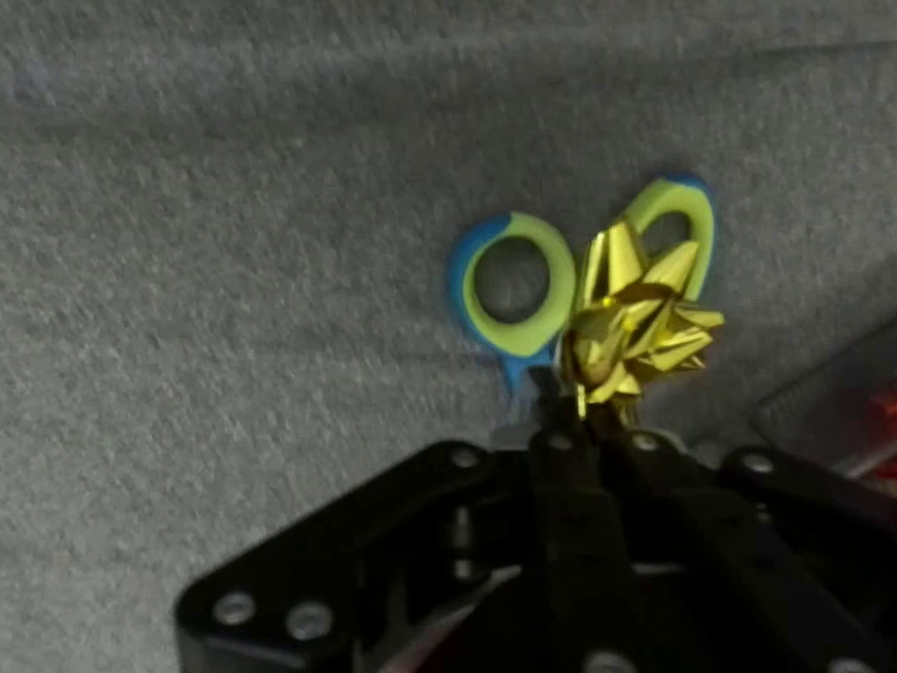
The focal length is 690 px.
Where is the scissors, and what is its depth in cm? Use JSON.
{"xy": [520, 342], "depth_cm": 23.1}
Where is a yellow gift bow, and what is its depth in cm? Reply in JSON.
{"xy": [636, 337], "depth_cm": 15.2}
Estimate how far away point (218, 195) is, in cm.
20.6
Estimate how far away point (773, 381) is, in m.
0.270
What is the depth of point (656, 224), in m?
0.226
